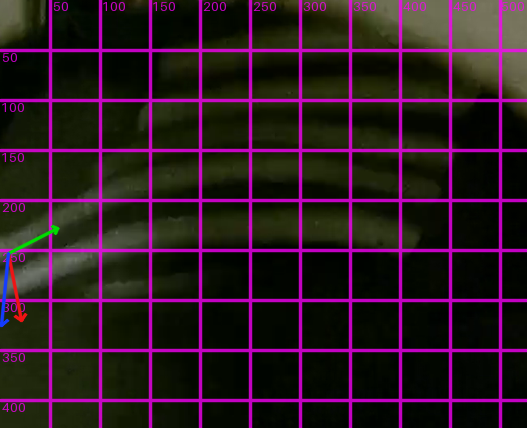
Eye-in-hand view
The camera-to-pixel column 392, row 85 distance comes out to 14.8 centimeters.
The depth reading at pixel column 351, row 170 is 14.4 centimeters.
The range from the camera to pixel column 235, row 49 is 17.1 centimeters.
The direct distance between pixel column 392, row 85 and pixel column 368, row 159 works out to 2.7 centimeters.
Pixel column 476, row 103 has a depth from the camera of 13.8 centimeters.
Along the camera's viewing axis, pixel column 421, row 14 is 15.2 centimeters out.
